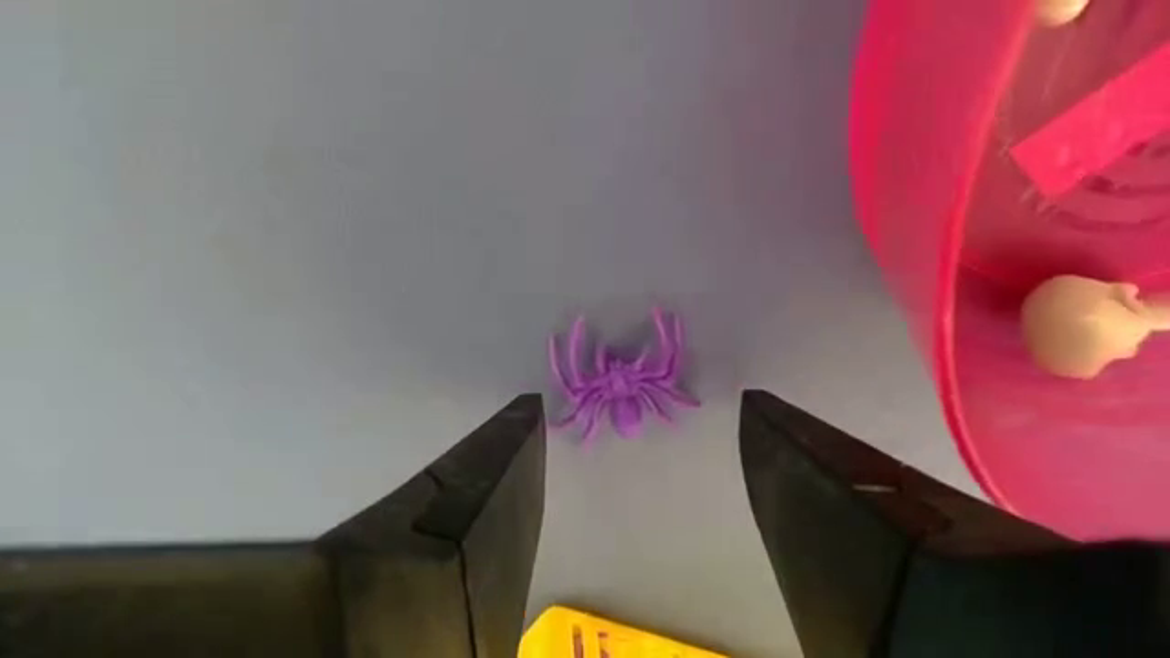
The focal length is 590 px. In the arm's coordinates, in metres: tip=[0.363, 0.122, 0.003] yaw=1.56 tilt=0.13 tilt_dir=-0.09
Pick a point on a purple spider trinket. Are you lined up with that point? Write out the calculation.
Purple spider trinket: pixel (622, 388)
Where the gripper would land: (635, 404)
Gap right in the image ≈ -0.003 m
Gap up in the image ≈ 0.003 m
Image right, in the arm's axes = (cos(yaw), sin(yaw)) = (cos(1.56), sin(1.56)) = (0.011, 1.000)
Image up, in the arm's axes = (-sin(yaw), cos(yaw)) = (-1.000, 0.011)
Move = gap right × image right + gap up × image up = -0.003 × (0.011, 1.000) + 0.003 × (-1.000, 0.011) = (-0.003, -0.003) m
Goal = tip + move = (0.363, 0.122) + (-0.003, -0.003) = (0.360, 0.119) m
Length of the move = √((-0.003)² + (-0.003)²) = 0.004 m
Lined up (within 0.02 m)? 0.004 < 0.02, so yes
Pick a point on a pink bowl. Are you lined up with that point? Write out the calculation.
Pink bowl: pixel (1024, 240)
Where the gripper would land: (635, 404)
Gap right in the image ≈ 0.062 m
Gap up in the image ≈ 0.036 m
Image right, in the arm's axes = (cos(yaw), sin(yaw)) = (cos(1.56), sin(1.56)) = (0.011, 1.000)
Image up, in the arm's axes = (-sin(yaw), cos(yaw)) = (-1.000, 0.011)
Move = gap right × image right + gap up × image up = 0.062 × (0.011, 1.000) + 0.036 × (-1.000, 0.011) = (-0.035, 0.062) m
Goal = tip + move = (0.363, 0.122) + (-0.035, 0.062) = (0.328, 0.184) m
Length of the move = √((-0.035)² + 0.062²) = 0.071 m
Lined up (within 0.02 m)? 0.071 ≥ 0.02, so no
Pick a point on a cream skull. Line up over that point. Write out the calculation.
Cream skull: pixel (1079, 326)
Where the gripper would land: (635, 404)
Gap right in the image ≈ 0.069 m
Gap up in the image ≈ 0.024 m
Image right, in the arm's axes = (cos(yaw), sin(yaw)) = (cos(1.56), sin(1.56)) = (0.011, 1.000)
Image up, in the arm's axes = (-sin(yaw), cos(yaw)) = (-1.000, 0.011)
Move = gap right × image right + gap up × image up = 0.069 × (0.011, 1.000) + 0.024 × (-1.000, 0.011) = (-0.023, 0.069) m
Goal = tip + move = (0.363, 0.122) + (-0.023, 0.069) = (0.340, 0.191) m
Length of the move = √((-0.023)² + 0.069²) = 0.073 m
Lined up to begin with (within 0.02 m)? 0.073 ≥ 0.02, so no
